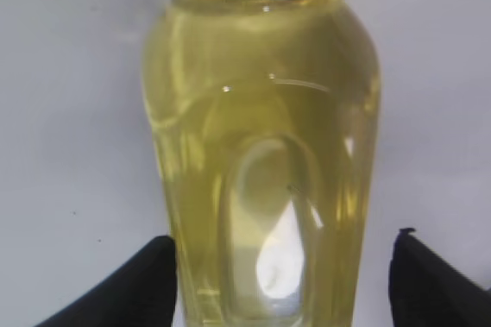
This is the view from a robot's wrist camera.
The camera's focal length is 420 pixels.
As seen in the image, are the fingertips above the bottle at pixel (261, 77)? No
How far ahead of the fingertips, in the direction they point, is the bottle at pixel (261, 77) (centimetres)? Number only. 4.7
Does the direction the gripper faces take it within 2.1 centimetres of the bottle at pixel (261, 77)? No
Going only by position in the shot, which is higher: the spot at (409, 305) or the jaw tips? The jaw tips
